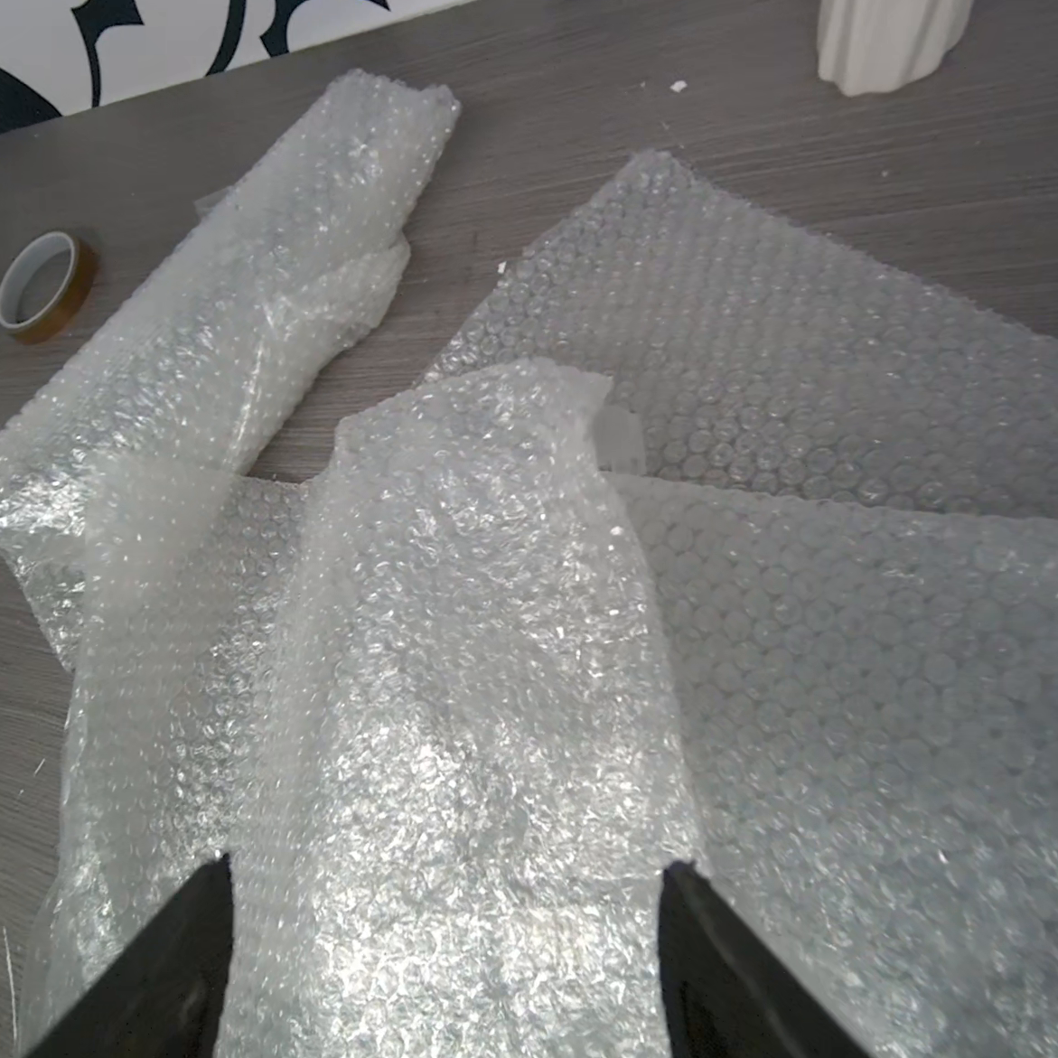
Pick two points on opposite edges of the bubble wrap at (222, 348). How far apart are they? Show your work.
Actual size ≈ 30.3 cm
Opposite edges: (11, 563), (457, 111)
Size in the image = √((457 − 11)² + (563 − 111)²) = 635 px
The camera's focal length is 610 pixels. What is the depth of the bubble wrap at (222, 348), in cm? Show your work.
Depth = focal length × actual size / size in the image = 610 × 30.3 / 635 = 29.1 cm
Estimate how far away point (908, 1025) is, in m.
0.179
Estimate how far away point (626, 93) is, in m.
0.336
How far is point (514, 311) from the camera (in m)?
0.308
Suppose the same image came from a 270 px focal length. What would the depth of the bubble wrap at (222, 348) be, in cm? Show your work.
Depth = focal length × actual size / size in the image = 270 × 30.3 / 635 = 12.9 cm
